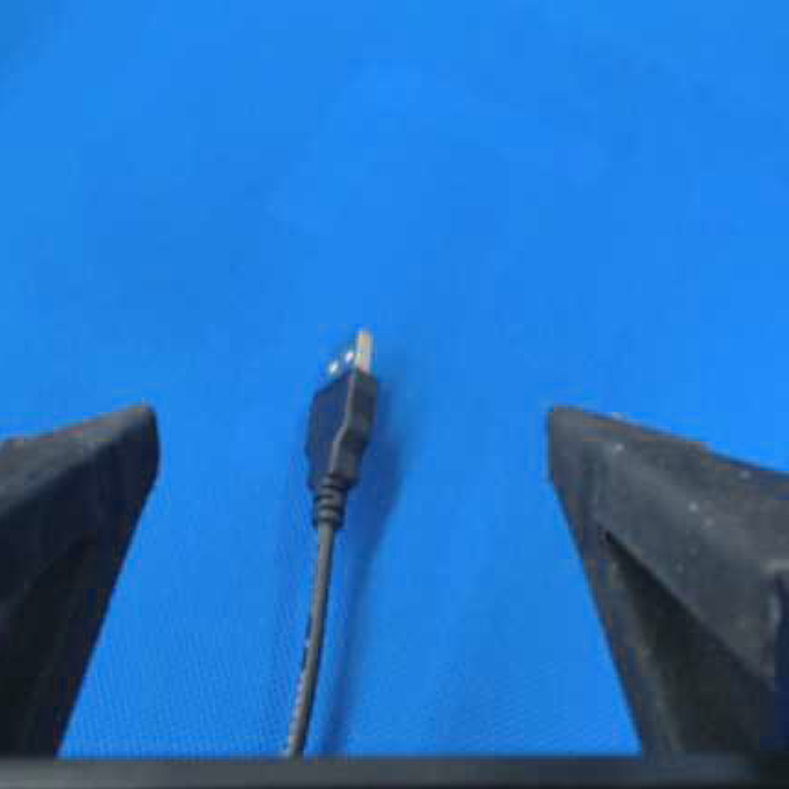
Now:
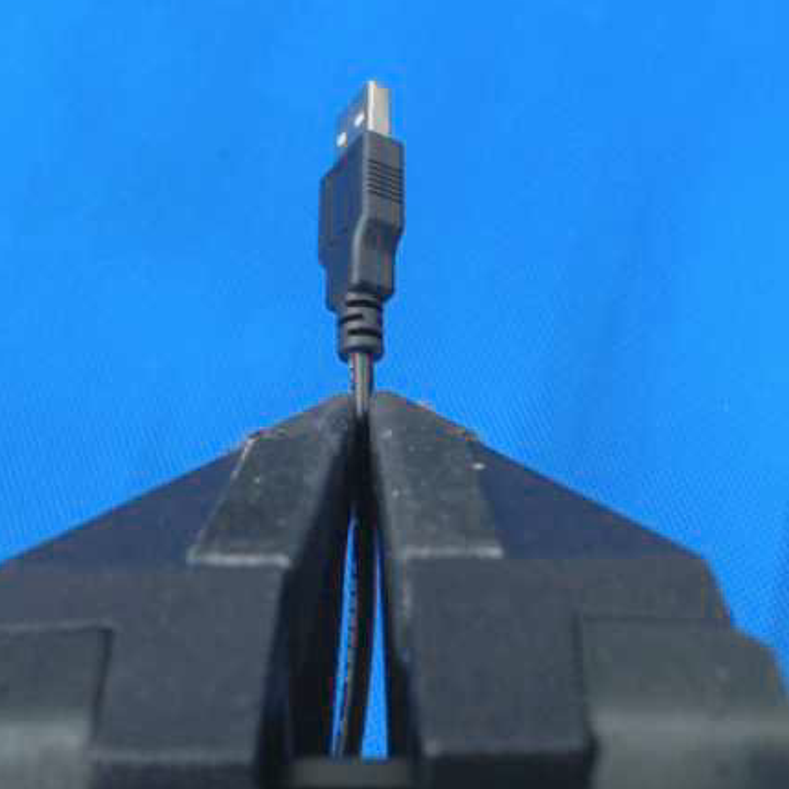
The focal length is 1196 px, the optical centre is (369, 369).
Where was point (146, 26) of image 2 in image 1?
[166, 150]
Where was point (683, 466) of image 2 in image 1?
hidden
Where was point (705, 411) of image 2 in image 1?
hidden
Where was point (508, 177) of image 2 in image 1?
[496, 313]
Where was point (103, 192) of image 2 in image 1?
[110, 290]
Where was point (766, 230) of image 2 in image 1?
[737, 384]
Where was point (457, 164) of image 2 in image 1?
[448, 297]
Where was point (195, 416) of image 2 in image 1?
[177, 503]
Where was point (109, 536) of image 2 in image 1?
on the gripper
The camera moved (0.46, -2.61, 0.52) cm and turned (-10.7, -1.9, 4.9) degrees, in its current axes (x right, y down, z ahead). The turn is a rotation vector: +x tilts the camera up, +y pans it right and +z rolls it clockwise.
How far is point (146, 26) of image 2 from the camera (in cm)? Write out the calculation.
In image 1: (166, 150)
Lens distortion: small
Without the rotation = (166, 150) rotated by (10.7, 1.9, -4.9) degrees = (168, -72)
Shift in y = -72 - 26 = -98 px
Pixels from centre = -72 - 369 = -441 px
Depth = (focal length · move down - pixels from centre · move ahead) / shift = (1196 · (-2.61) - (-441) · 0.52) / (-98) = (-3121.56 - (-229.32)) / (-98) = -2892.24 / (-98) = 29.5 cm
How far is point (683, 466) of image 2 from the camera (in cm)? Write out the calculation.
In image 1: hidden, so can't triangulate
Depth by eye ≈ 25.1 cm
